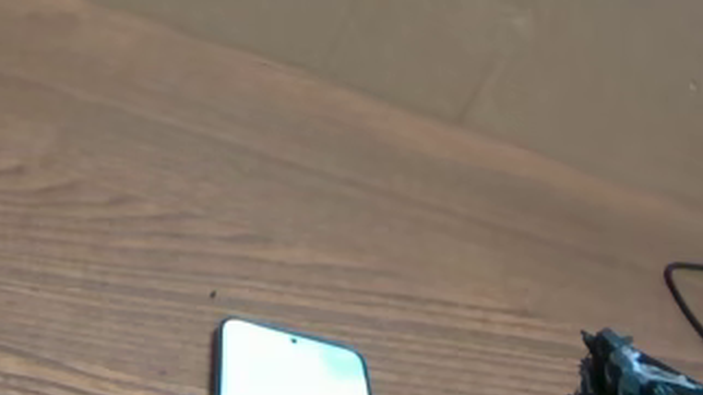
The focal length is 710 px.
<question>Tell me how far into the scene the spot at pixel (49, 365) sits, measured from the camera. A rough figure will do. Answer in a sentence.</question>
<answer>Relative to the camera, the spot at pixel (49, 365) sits at a depth of 11 inches.</answer>
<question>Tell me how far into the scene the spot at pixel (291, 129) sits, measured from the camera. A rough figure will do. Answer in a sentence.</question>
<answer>Relative to the camera, the spot at pixel (291, 129) sits at a depth of 21 inches.</answer>
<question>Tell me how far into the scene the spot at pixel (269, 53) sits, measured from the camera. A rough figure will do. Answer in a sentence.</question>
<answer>Relative to the camera, the spot at pixel (269, 53) sits at a depth of 24 inches.</answer>
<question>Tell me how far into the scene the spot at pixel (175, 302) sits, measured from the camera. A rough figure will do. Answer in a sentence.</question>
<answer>Relative to the camera, the spot at pixel (175, 302) sits at a depth of 13 inches.</answer>
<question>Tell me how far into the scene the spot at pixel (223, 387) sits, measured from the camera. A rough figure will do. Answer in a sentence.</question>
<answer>Relative to the camera, the spot at pixel (223, 387) sits at a depth of 12 inches.</answer>
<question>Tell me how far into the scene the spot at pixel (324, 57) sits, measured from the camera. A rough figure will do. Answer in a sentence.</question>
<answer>Relative to the camera, the spot at pixel (324, 57) sits at a depth of 25 inches.</answer>
